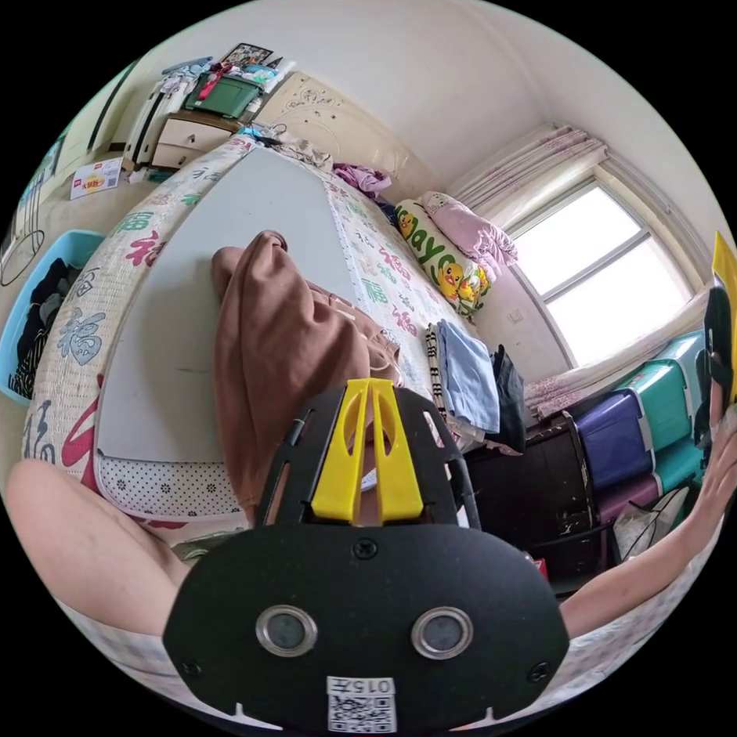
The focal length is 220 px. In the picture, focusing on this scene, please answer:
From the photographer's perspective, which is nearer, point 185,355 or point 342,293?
point 185,355

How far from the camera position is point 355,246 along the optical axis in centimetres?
80.5

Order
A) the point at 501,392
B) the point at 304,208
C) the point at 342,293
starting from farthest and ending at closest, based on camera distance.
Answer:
the point at 501,392, the point at 304,208, the point at 342,293

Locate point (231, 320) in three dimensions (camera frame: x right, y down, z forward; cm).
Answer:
(-14.6, -5.2, 20.6)

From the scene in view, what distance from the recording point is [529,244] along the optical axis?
1.599m

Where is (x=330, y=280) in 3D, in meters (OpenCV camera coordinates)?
(-0.099, -0.231, 0.551)

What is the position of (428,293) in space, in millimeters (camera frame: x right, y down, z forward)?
(344, -431, 1194)

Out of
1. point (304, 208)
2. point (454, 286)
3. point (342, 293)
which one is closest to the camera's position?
point (342, 293)

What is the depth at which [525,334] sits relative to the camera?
148.1cm

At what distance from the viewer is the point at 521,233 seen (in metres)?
1.622

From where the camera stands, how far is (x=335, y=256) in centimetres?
63.6

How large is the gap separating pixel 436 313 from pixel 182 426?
3.583 feet

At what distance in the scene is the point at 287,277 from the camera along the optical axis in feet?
0.801

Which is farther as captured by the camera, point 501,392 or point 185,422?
point 501,392

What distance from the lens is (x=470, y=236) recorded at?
115.4cm

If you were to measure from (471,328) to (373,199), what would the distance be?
1.434m

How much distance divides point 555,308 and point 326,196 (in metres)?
1.931

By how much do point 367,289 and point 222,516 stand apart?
679 millimetres

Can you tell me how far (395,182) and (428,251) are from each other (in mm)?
1140

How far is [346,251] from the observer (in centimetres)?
71.0

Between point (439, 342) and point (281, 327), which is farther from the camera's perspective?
point (439, 342)

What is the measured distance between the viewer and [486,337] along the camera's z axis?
171.0 cm

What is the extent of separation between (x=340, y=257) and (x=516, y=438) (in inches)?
39.87
